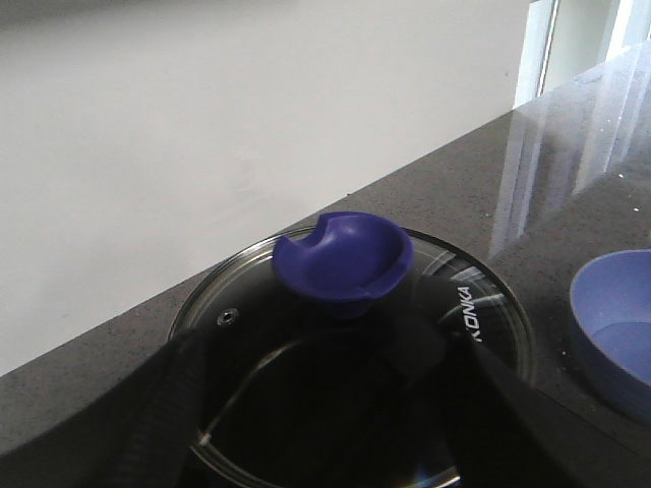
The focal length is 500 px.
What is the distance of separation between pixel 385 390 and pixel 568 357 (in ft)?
0.818

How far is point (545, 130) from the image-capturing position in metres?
0.714

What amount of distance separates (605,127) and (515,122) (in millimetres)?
119

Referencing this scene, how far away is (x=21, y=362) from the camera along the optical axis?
421mm

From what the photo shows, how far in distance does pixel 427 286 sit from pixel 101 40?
0.288m

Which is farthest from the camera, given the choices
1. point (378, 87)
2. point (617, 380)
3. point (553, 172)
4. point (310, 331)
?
point (553, 172)

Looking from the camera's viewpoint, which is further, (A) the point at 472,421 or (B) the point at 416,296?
(B) the point at 416,296

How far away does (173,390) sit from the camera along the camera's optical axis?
91 millimetres

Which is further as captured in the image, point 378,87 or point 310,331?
point 378,87

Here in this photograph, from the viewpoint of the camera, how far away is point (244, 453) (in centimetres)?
18.9

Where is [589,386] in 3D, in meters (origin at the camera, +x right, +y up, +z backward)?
(0.190, -0.118, -0.366)

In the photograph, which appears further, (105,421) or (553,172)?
(553,172)

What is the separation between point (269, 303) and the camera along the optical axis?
251 millimetres

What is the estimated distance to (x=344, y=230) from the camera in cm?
23.7

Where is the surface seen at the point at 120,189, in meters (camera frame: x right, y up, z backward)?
(-0.169, 0.028, -0.414)

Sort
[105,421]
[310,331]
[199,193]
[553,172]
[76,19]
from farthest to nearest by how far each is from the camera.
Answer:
[553,172] > [199,193] > [76,19] > [310,331] > [105,421]

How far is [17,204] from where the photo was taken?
367 mm

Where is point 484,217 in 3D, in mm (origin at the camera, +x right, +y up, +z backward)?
(174, 7, -552)

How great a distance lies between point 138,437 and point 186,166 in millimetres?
394

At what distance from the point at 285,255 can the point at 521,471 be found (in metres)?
0.154

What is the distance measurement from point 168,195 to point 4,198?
12.4 cm

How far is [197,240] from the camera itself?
1.601ft

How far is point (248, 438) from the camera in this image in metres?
0.194
